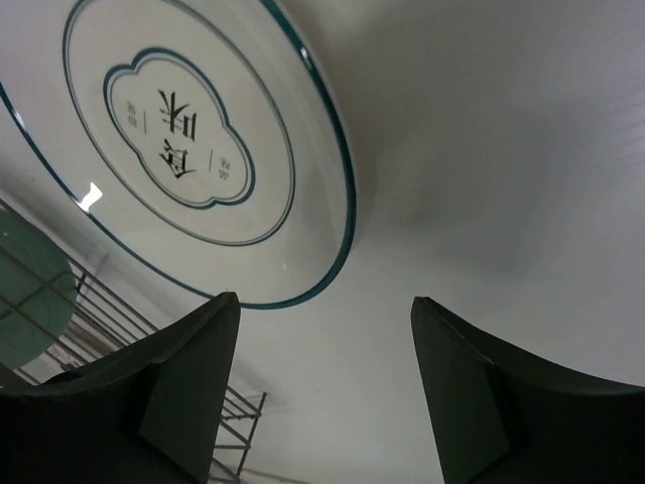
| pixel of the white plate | (181,131) |
